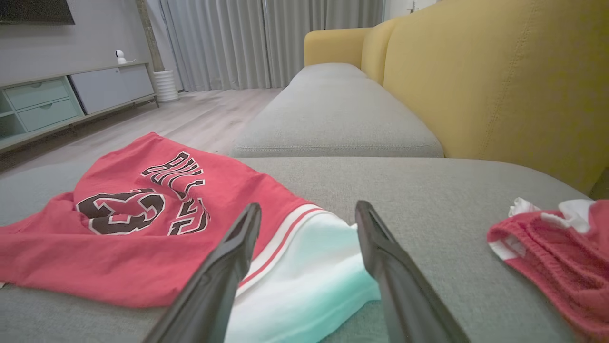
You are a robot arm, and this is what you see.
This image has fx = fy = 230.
Question: Estimate the distance from the camera to pixel (143, 63). Use metres. Round it.
Answer: Approximately 2.4 m.

Question: Distance of pixel (369, 34) relative to pixel (143, 63)? Use metres. Round it.
Answer: Straight line: 2.3 m.

Question: Which has the lower depth value, pixel (319, 267) or pixel (160, 56)?
Answer: Pixel (319, 267), it seems.

